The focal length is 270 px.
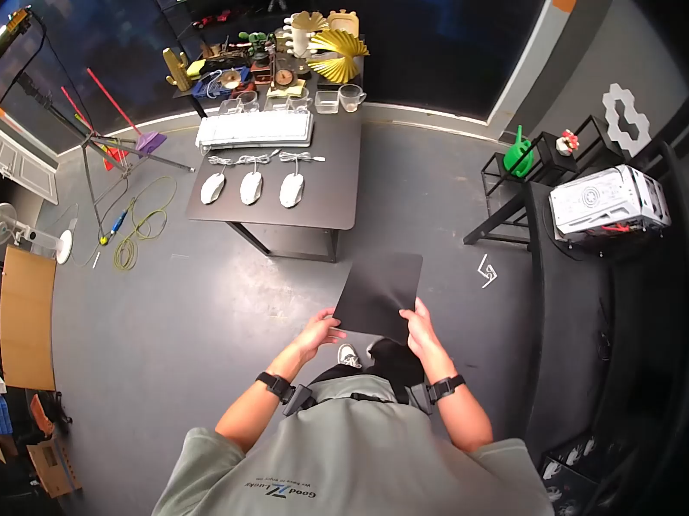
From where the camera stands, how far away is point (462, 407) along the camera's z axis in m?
0.392

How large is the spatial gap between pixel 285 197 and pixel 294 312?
2.801 feet

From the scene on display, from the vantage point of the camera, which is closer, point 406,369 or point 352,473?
point 352,473

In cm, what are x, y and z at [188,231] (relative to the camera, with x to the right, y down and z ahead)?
(-102.6, -17.5, 152.1)

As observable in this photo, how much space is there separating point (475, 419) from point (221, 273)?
57.35 inches

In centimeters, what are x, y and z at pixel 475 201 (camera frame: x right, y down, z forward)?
(87.9, -36.8, 158.6)

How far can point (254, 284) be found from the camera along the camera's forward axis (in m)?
1.473

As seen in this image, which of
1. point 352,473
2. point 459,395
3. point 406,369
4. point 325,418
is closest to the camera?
point 352,473

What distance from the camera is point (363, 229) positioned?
161.1cm

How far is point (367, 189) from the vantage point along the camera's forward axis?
1.668m

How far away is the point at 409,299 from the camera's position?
1.893 feet

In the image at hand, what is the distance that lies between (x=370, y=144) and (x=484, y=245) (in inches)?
40.16

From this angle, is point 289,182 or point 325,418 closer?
point 325,418

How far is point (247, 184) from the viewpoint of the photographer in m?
0.809

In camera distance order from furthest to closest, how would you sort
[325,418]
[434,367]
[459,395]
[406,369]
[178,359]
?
[178,359], [406,369], [434,367], [459,395], [325,418]

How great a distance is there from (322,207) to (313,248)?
68.8 centimetres

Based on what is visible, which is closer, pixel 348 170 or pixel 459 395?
pixel 459 395

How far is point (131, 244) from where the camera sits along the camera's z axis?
155.0 cm

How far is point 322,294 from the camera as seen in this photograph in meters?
1.500

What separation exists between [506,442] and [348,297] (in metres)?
0.460

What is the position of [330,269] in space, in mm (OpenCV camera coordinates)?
(-80, 68, 1539)

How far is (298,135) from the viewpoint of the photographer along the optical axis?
0.815 meters

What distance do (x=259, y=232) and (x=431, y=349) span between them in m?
1.352
